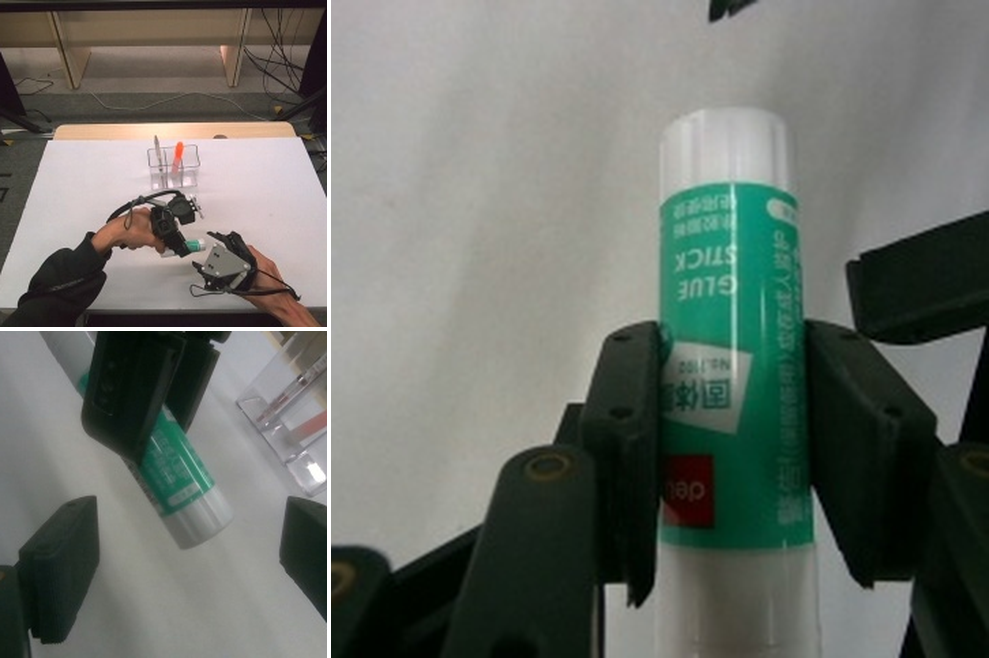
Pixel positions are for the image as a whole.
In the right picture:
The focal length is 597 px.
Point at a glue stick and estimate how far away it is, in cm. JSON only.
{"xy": [733, 341], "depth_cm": 7.7}
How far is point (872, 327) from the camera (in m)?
0.118
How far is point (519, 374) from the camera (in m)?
0.170
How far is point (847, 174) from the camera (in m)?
0.186
